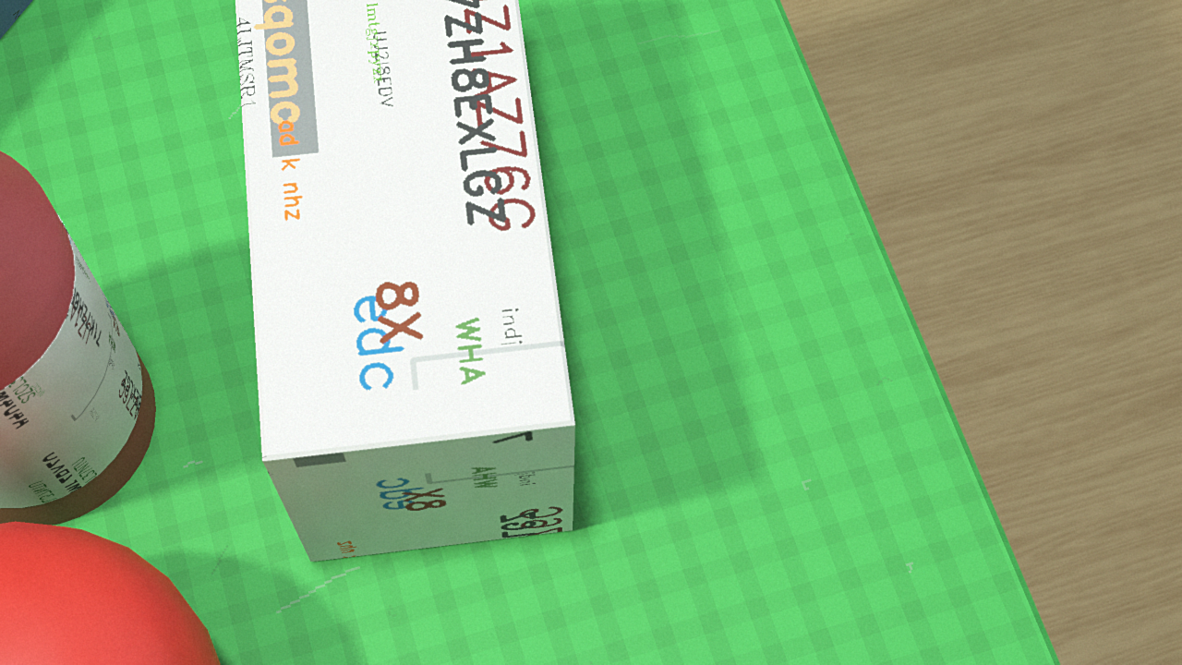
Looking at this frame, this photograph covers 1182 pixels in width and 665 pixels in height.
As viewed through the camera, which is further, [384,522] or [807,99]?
[807,99]

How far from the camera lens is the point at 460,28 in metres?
0.367

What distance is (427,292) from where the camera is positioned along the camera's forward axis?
34.3cm

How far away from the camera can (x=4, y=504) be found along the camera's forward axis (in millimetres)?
380

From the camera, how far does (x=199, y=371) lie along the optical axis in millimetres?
412

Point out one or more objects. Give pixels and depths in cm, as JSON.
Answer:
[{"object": "box", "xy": [402, 275], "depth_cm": 34.4}]

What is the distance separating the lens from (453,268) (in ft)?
1.132

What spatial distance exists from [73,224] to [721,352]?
16.1 centimetres

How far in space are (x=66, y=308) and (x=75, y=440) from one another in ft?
0.135

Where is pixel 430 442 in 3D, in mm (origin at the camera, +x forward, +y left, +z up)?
(332, 30, -21)

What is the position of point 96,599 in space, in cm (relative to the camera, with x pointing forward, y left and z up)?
(32.3, 9.1, -4.9)

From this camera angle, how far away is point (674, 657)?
1.270ft

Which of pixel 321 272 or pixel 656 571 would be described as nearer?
pixel 321 272

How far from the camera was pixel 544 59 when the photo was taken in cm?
44.7

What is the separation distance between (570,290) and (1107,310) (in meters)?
1.054

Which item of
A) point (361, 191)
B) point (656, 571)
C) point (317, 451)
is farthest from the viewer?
point (656, 571)

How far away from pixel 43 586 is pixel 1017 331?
114.9 centimetres

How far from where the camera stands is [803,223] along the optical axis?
430 mm
